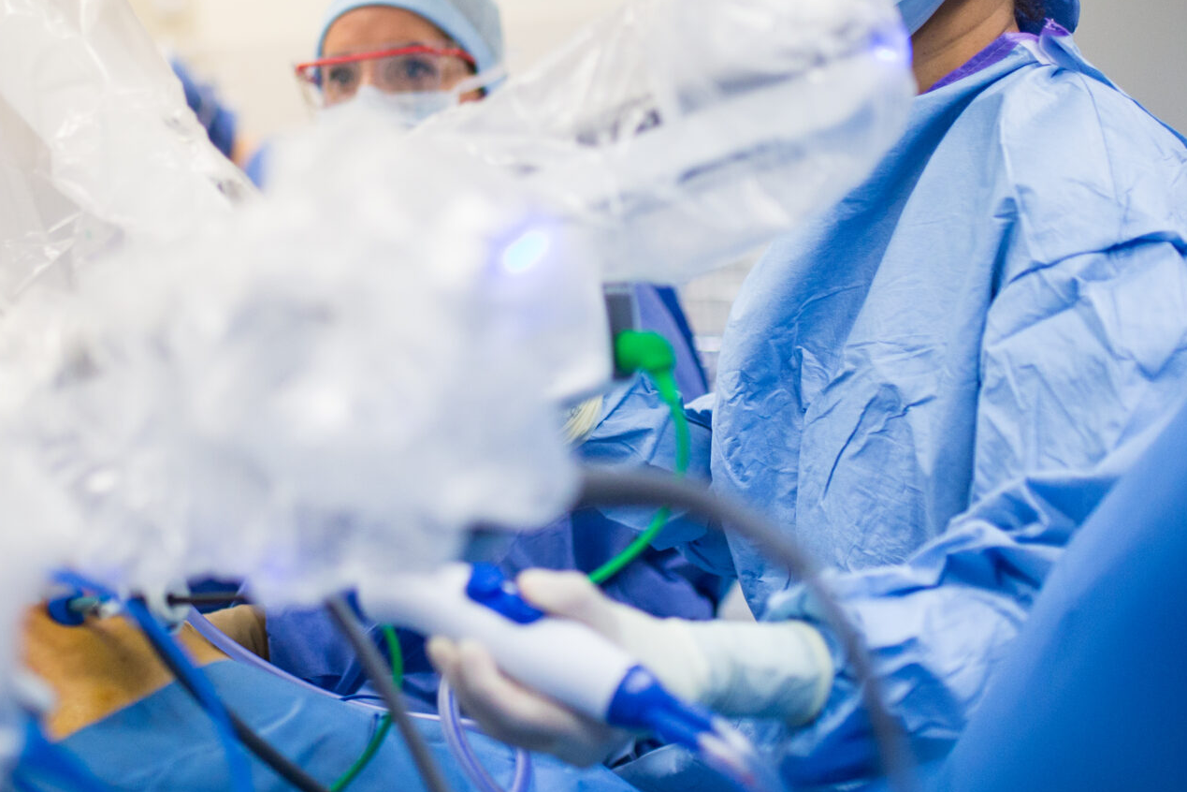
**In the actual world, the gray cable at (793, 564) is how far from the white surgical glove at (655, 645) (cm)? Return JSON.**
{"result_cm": 14.1}

